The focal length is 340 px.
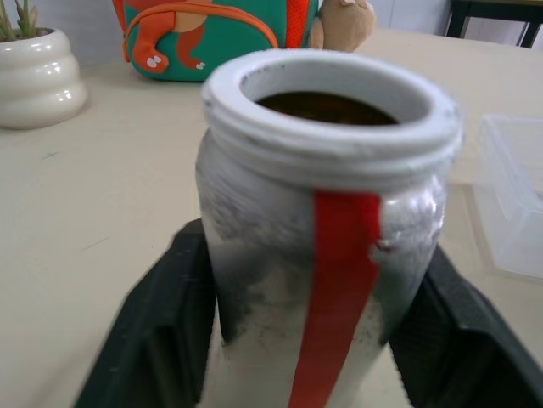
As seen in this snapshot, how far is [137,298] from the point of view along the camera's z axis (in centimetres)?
6.2

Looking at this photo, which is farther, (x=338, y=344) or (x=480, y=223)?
(x=480, y=223)

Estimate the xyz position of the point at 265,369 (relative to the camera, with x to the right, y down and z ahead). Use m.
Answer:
(-0.001, 0.035, 0.072)

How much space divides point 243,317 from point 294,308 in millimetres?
12

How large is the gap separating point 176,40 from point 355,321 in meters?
0.397

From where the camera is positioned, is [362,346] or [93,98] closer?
[362,346]

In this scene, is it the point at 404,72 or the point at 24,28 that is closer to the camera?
the point at 404,72

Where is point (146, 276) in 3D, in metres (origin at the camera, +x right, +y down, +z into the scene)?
(-0.024, 0.014, 0.066)

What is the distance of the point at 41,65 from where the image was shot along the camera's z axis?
0.312m

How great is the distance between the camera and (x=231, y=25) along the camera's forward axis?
14.27 inches

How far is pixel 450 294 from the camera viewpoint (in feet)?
0.201

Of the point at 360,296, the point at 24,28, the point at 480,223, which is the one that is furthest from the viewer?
the point at 24,28

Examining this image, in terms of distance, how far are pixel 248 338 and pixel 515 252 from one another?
0.541ft

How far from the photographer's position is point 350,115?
6.9 cm

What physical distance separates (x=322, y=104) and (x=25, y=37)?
37.8 cm

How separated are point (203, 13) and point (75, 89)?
15.7cm

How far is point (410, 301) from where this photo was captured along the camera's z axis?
2.56 inches

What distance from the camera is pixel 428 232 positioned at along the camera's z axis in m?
0.058

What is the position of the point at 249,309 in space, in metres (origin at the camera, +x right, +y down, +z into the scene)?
(-0.004, 0.020, 0.064)

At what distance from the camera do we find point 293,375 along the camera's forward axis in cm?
7.1

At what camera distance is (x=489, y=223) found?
197 mm

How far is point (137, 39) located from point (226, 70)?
0.385 meters

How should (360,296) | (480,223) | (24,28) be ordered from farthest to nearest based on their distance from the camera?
(24,28)
(480,223)
(360,296)
